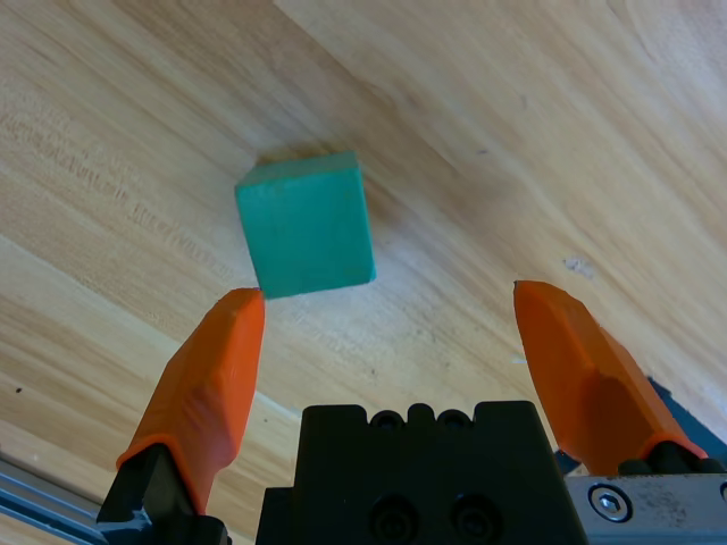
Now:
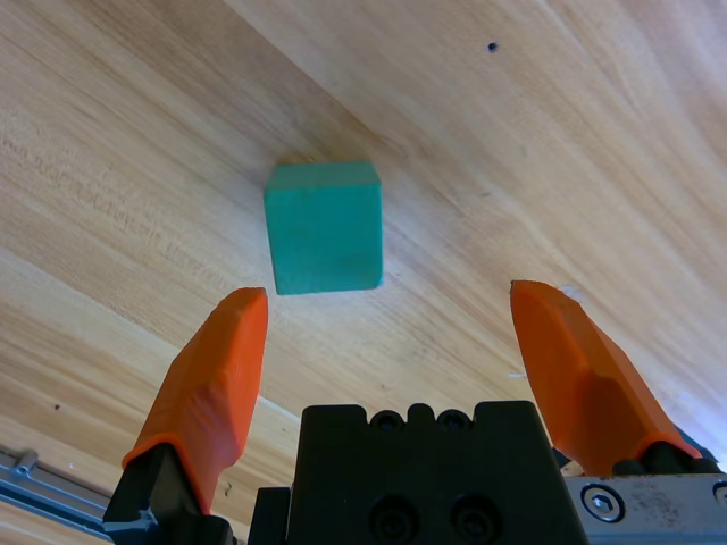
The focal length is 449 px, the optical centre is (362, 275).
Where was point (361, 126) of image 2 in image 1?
[344, 72]
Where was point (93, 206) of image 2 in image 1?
[54, 161]
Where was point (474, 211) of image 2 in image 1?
[470, 170]
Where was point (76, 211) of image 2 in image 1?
[35, 167]
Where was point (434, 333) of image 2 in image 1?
[429, 310]
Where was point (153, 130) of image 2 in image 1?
[117, 74]
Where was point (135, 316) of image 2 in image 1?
[101, 287]
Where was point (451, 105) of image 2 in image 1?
[442, 47]
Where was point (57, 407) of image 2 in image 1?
[18, 390]
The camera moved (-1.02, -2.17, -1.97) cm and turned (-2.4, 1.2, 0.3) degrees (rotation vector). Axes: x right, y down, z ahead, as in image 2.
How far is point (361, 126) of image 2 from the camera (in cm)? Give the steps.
In image 1: (344, 72)
Lens distortion: small
Without the rotation = (344, 72) rotated by (2.4, -1.2, -0.3) degrees = (333, 49)
Disparity in y = 49 - 126 = -77 px
Pixels from centre = 49 - 275 = -226 px
Depth = (focal length * move down - pixels from centre * move ahead) / disparity = (449 * (-2.17) - (-226) * (-1.97)) / (-77) = (-974.33 - 445.22) / (-77) = -1419.55 / (-77) = 18.4 cm
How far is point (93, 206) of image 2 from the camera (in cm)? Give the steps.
In image 1: (54, 161)
Lens distortion: small
Without the rotation = (54, 161) rotated by (2.4, -1.2, -0.3) degrees = (36, 141)
Disparity in y = 141 - 206 = -65 px
Pixels from centre = 141 - 275 = -134 px
Depth = (focal length * move down - pixels from centre * move ahead) / disparity = (449 * (-2.17) - (-134) * (-1.97)) / (-65) = (-974.33 - 263.98) / (-65) = -1238.31 / (-65) = 19.1 cm
